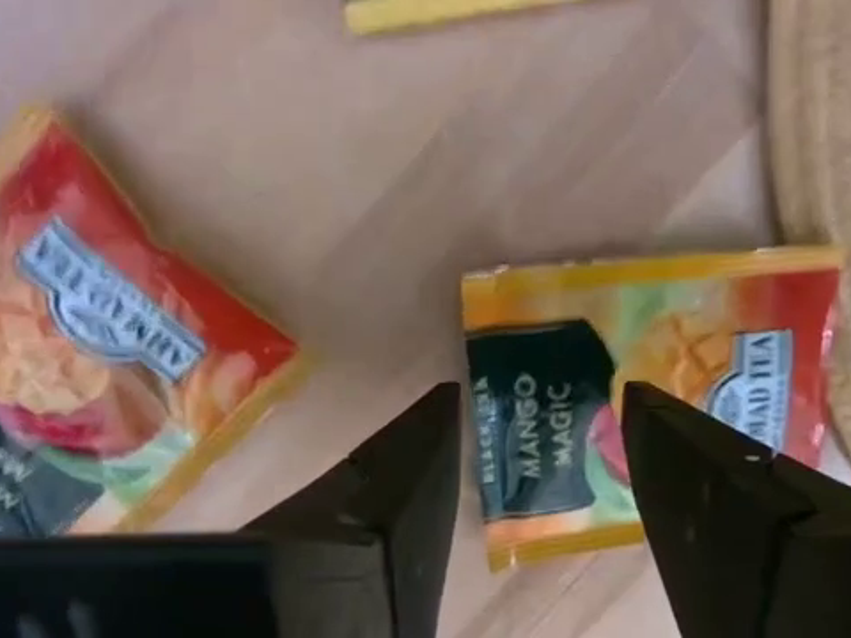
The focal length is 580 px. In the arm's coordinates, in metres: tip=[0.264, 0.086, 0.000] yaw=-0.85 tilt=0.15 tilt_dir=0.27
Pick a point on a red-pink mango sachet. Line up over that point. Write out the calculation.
Red-pink mango sachet: pixel (601, 364)
Spot straight below the gripper: (550, 403)
Offset right in the image ≈ 0.010 m
Offset up in the image ≈ 0.008 m
Image right, in the arm's axes = (cos(yaw), sin(yaw)) = (cos(-0.85), sin(-0.85)) = (0.660, -0.751)
Image up, in the arm's axes = (-sin(yaw), cos(yaw)) = (0.751, 0.660)
Move = offset right × image right + offset up × image up = 0.010 × (0.660, -0.751) + 0.008 × (0.751, 0.660) = (0.013, -0.002) m
Goal = tip + move = (0.264, 0.086) + (0.013, -0.002) = (0.277, 0.084) m
Length of the move = √(0.013² + (-0.002)²) = 0.013 m
Lined up to begin with (within 0.02 m)? 0.013 < 0.02, so yes
